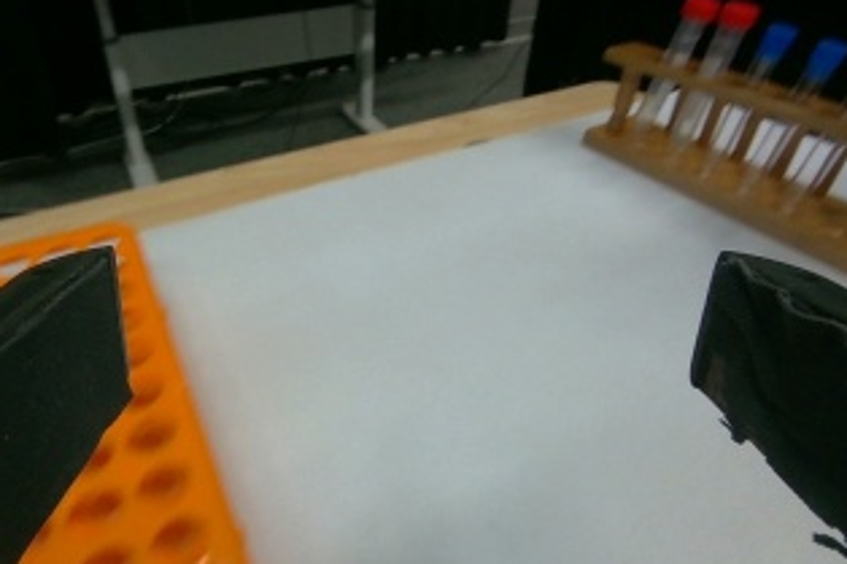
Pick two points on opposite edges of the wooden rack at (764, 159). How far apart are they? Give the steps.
True span ≈ 8.7 cm
Opposite edges: (746, 221), (785, 95)
Apparent span = √((785 - 746)² + (221 - 95)²) = 132 px
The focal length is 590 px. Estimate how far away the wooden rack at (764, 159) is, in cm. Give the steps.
Distance = focal length · true span / apparent span = 590 · 8.7 / 132 = 38.9 cm
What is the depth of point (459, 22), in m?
2.529
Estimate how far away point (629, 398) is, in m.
0.289
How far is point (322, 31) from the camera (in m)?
1.809
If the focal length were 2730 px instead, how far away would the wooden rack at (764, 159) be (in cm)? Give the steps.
Distance = focal length · true span / apparent span = 2730 · 8.7 / 132 = 179.9 cm
